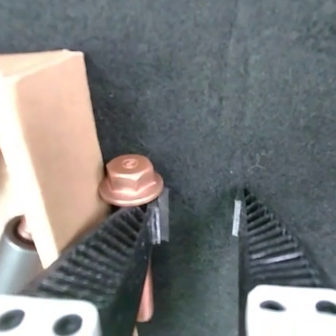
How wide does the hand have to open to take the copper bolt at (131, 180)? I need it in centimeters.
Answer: 2.1
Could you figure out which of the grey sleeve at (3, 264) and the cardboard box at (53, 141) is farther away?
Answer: grey sleeve
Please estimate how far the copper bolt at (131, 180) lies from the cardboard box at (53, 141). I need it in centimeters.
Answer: 2.9
